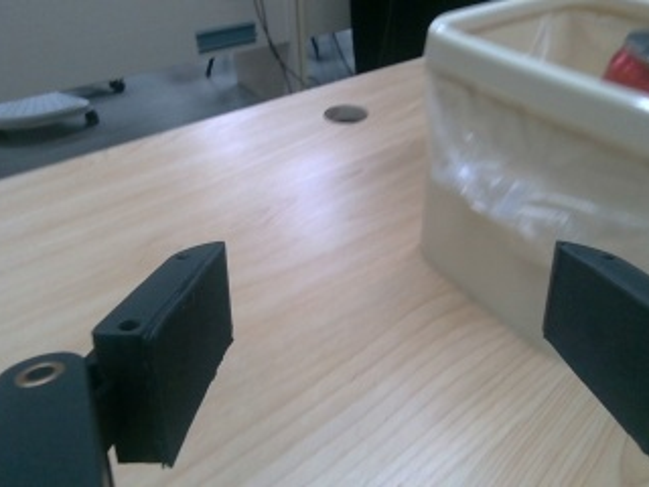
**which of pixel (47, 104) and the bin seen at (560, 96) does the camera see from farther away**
That would be pixel (47, 104).

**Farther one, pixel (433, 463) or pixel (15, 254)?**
That's pixel (15, 254).

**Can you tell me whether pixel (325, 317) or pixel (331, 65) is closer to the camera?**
It looks like pixel (325, 317) is nearer.

